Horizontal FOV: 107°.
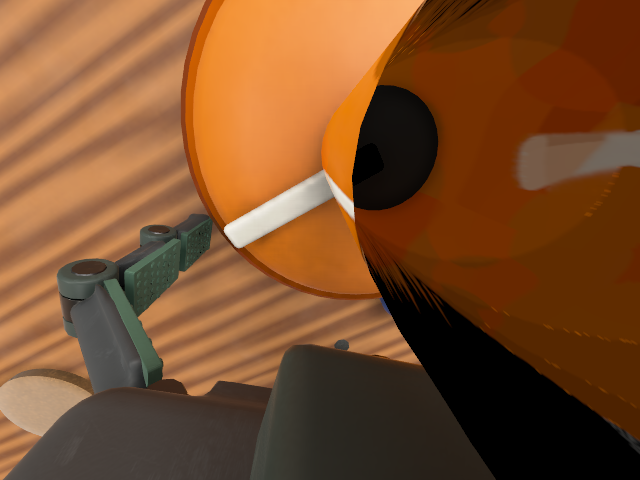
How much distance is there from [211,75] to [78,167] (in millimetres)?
163

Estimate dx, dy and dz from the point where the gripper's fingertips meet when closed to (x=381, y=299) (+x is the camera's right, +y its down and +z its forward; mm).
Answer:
(60, 38, 28)

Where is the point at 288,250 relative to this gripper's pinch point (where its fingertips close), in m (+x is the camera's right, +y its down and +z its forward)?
(-0.004, -0.008, -0.086)

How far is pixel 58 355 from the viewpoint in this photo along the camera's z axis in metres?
0.223

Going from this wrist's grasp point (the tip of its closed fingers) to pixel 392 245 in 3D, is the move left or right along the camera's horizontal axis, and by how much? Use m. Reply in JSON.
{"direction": "right", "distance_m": 0.024}

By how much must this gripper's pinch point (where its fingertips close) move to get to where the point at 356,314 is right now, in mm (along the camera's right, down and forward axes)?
(42, 57, 47)

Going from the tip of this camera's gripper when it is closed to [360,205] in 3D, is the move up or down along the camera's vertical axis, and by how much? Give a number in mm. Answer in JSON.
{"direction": "up", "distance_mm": 24}

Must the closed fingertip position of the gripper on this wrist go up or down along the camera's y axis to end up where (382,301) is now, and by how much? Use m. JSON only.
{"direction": "down", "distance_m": 0.040}

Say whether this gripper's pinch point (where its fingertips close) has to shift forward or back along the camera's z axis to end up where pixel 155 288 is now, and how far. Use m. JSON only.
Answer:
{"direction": "back", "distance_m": 0.065}

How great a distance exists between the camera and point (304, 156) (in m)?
0.072

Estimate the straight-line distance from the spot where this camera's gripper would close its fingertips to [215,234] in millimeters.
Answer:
76

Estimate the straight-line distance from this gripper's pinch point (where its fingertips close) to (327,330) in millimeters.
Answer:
92

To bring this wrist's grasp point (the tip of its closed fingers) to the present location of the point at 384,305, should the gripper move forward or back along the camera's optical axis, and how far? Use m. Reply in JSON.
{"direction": "forward", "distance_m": 0.029}

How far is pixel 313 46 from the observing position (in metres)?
0.062

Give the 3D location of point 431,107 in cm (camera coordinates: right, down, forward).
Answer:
(3.2, -3.7, 6.7)

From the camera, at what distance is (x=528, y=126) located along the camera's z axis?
4.1cm

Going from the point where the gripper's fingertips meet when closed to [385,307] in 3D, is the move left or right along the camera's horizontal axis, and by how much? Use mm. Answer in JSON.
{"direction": "right", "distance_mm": 64}

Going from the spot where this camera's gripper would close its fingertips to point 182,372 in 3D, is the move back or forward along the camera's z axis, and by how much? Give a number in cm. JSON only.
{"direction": "forward", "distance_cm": 6.6}
